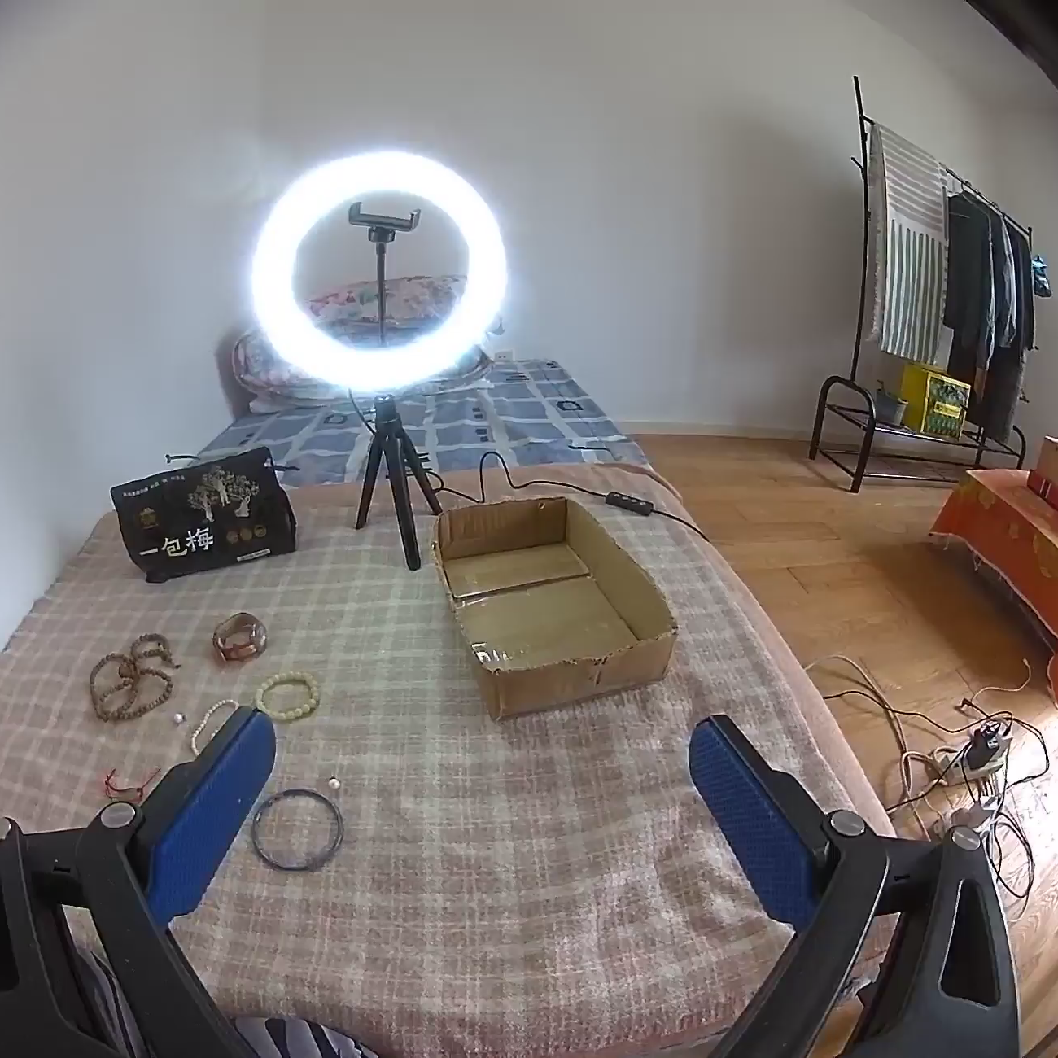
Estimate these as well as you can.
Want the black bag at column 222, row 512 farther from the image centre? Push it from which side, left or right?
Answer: Right
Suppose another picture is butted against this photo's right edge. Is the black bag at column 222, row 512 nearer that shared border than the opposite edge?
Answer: No
